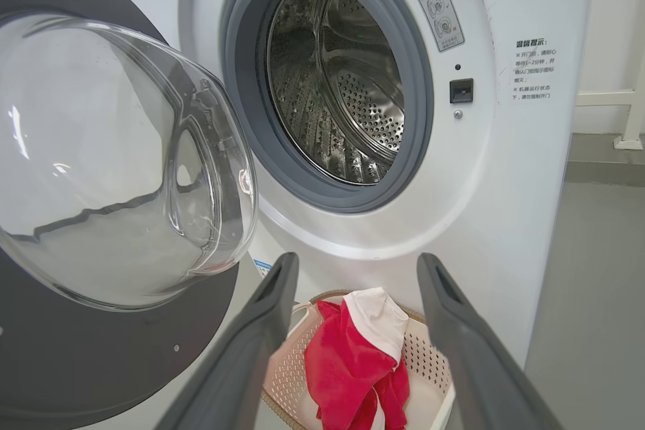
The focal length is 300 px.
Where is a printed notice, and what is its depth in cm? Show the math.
Position in the image: (536, 57)
Opposite edges: (533, 38), (533, 101)
Span in the image = 101 - 38 = 63 px
Actual span ~ 5.1 cm
Depth = focal length * actual span / span in the image = 300 * 5.1 / 63 = 24.3 cm
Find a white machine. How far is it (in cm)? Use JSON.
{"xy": [468, 212], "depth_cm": 35.5}
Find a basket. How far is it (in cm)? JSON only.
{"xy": [436, 391], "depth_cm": 49.8}
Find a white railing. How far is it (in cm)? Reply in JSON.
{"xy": [642, 96], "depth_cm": 84.9}
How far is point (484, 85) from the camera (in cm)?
29.1
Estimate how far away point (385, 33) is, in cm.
31.1
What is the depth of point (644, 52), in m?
0.803
